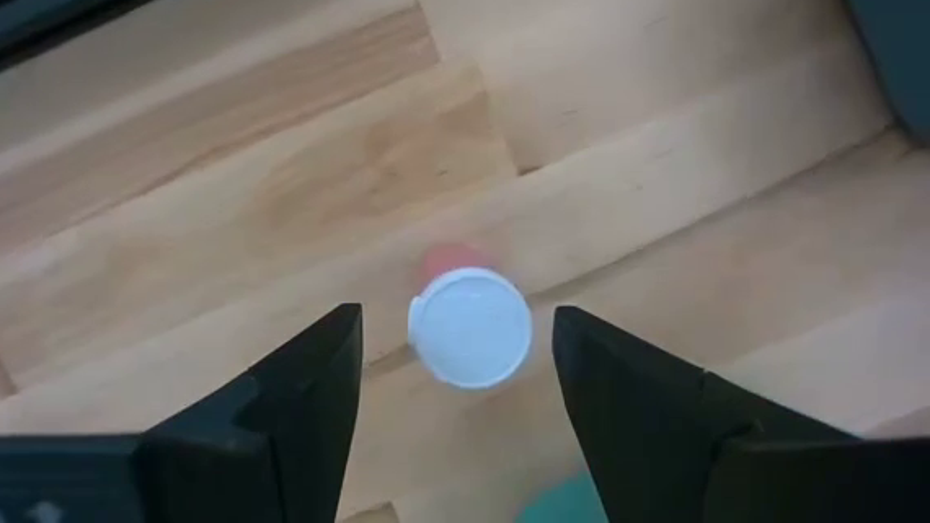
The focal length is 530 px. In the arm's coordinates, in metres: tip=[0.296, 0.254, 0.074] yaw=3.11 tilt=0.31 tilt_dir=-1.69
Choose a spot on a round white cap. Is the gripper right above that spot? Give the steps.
Round white cap: at (467, 313)
Spot straight below the gripper: (459, 323)
Error right in the image ~ 0.002 m
Error up in the image ~ 0.003 m
Image right, in the arm's axes = (cos(yaw), sin(yaw)) = (cos(3.11), sin(3.11)) = (-1.000, 0.032)
Image up, in the arm's axes = (-sin(yaw), cos(yaw)) = (-0.032, -1.000)
Move = error right * image right + error up * image up = 0.002 * (-1.000, 0.032) + 0.003 * (-0.032, -1.000) = (-0.002, -0.003) m
Goal = tip + move = (0.296, 0.254) + (-0.002, -0.003) = (0.294, 0.251) m
Length of the move = sqrt((-0.002)**2 + (-0.003)**2) = 0.004 m
Lined up (within 0.02 m)? 0.004 < 0.02, so yes
